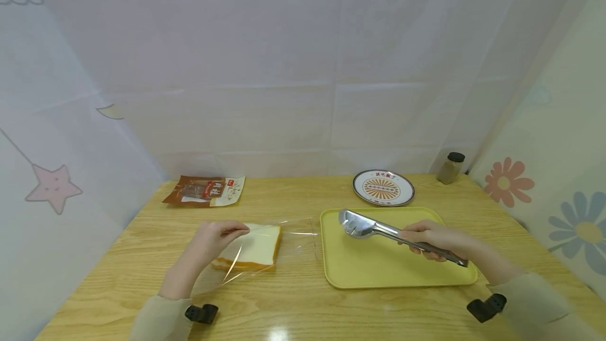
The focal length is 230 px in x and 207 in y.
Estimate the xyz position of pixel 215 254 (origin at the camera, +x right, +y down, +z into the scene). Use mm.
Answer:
(-163, 162, 390)

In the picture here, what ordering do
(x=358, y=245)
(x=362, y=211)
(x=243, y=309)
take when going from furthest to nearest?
(x=362, y=211) > (x=358, y=245) > (x=243, y=309)

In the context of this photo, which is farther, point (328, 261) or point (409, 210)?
point (409, 210)

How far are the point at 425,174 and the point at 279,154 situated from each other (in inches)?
18.77

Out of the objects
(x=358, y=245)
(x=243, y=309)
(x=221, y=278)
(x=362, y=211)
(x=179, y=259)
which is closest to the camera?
(x=179, y=259)

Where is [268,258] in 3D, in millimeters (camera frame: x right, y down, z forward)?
(-83, 195, 451)

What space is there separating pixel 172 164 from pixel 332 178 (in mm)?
478

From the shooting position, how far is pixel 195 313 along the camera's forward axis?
0.336 m

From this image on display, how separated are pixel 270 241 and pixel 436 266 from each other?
349 millimetres

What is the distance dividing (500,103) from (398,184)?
358 millimetres

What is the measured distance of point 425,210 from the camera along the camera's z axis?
59.0 centimetres

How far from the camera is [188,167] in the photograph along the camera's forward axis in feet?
2.228

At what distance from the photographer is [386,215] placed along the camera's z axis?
562mm

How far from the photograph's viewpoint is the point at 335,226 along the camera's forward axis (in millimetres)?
542

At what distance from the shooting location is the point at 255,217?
22.37 inches

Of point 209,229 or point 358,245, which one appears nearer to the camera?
point 209,229

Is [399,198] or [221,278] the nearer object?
[221,278]

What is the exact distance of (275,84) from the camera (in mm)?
510

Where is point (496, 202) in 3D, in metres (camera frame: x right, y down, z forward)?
(0.527, 0.102, 0.638)

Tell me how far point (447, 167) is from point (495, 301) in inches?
17.84

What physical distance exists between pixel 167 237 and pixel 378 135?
1.970ft

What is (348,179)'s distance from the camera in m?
0.697

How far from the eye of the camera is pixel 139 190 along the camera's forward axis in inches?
23.54
